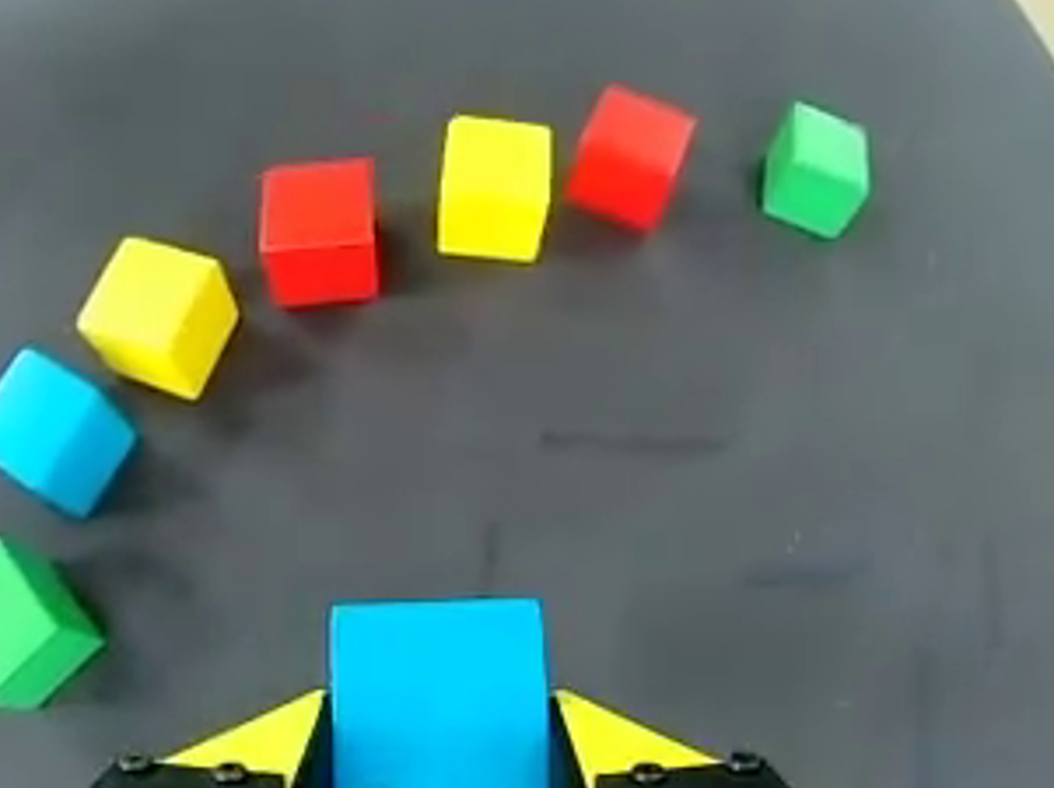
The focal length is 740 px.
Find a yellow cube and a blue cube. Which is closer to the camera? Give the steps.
Yellow cube: pixel (495, 194), depth ≈ 19.6 cm
Blue cube: pixel (439, 723), depth ≈ 9.6 cm
Depths: 9.6 < 19.6
Answer: blue cube
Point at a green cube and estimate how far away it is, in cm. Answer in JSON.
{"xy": [814, 169], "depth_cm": 21.1}
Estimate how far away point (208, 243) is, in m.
0.220
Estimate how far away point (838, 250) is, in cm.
23.2
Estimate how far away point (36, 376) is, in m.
0.168
